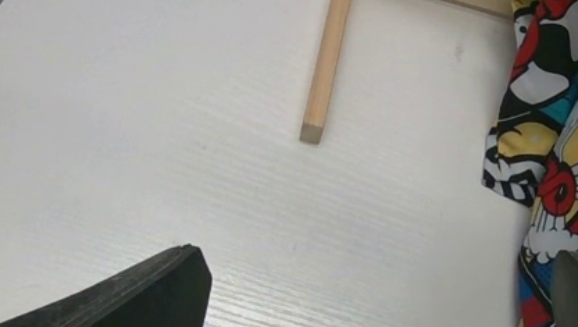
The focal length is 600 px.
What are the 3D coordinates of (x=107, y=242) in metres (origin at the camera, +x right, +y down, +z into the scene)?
(-0.091, 0.041, 0.328)

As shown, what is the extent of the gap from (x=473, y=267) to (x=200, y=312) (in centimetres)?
22.9

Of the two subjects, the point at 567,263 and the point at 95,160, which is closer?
the point at 567,263

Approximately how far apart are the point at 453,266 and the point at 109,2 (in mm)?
253

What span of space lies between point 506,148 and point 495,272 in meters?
0.08

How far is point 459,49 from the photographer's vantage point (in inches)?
15.42

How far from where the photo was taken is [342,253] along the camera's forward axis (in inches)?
13.22

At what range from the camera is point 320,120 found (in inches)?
13.46

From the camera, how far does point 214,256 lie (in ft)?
1.08

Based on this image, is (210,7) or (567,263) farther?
(210,7)

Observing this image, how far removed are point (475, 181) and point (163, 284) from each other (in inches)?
10.64

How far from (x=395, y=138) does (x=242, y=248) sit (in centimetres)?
11.2

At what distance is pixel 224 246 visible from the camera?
332mm

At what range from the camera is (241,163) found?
0.35m

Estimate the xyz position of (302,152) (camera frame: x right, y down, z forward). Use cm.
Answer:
(0.9, -0.6, 35.5)

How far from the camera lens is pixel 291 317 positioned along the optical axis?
1.053 ft

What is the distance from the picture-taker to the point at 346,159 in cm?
35.6

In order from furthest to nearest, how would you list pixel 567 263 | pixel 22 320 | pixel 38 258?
pixel 38 258 > pixel 567 263 > pixel 22 320

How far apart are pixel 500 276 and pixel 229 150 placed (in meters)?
0.17

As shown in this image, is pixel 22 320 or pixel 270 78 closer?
pixel 22 320

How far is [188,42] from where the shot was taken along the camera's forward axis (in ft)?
1.23

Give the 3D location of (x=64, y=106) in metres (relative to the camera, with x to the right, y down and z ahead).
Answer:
(-0.119, -0.030, 0.352)

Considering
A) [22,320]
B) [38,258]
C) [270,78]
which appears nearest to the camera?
[22,320]
